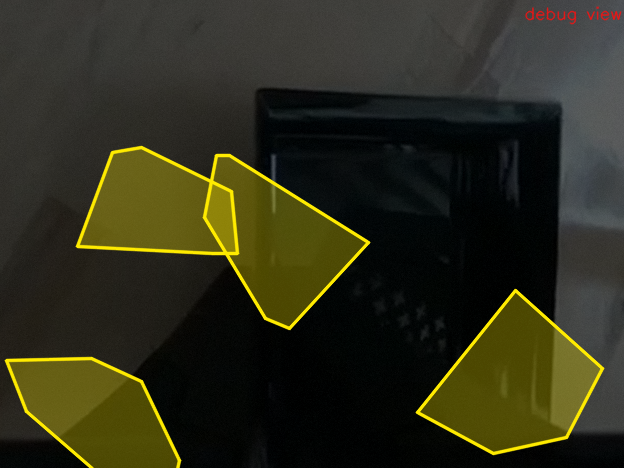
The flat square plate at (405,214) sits 12 centimetres from the camera.
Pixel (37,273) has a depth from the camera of 9 centimetres.
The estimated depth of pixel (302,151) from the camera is 11 centimetres.
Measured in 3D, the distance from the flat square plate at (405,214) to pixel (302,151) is 2 centimetres.
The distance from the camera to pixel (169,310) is 10 centimetres.
